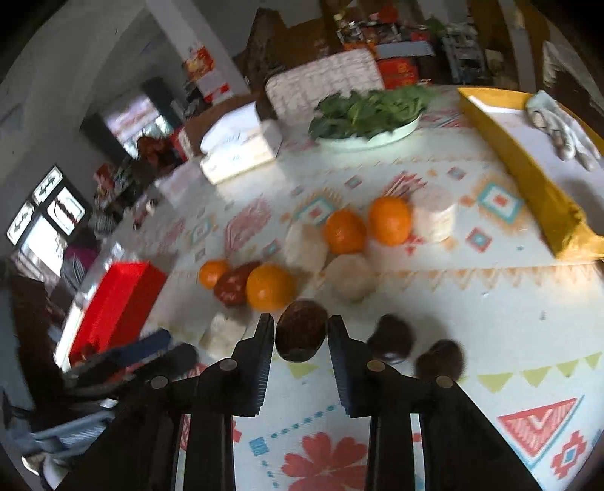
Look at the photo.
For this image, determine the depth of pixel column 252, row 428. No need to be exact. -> About 0.12 m.
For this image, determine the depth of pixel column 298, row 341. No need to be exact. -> About 0.11 m.
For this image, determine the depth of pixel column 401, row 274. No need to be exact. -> About 0.15 m.
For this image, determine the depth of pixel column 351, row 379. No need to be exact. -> About 0.07 m.
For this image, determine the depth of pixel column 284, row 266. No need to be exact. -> About 0.20 m.
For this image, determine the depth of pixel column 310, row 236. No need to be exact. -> About 0.16 m.
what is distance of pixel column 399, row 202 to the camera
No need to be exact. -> About 0.14 m.
